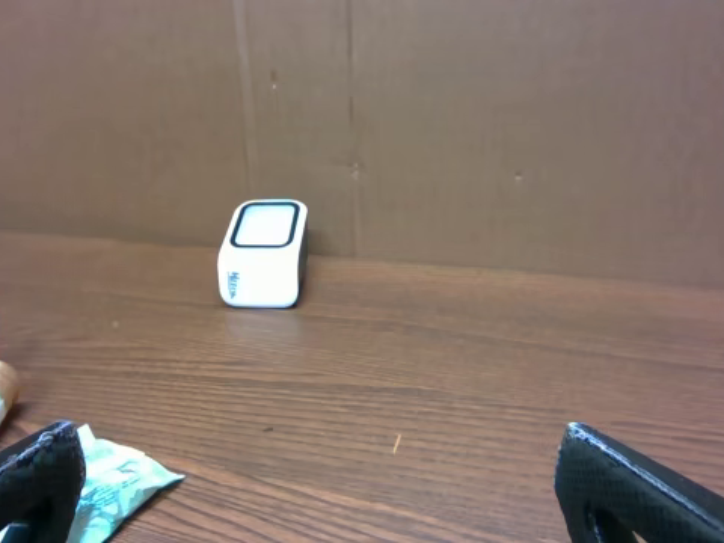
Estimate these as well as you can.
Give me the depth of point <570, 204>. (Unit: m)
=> 0.581m
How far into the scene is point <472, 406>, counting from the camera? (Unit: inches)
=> 15.4in
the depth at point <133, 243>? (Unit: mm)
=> 726mm
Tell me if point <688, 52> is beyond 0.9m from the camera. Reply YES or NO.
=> NO
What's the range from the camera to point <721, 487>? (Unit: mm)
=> 324mm
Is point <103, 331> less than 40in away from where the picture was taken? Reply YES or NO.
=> YES
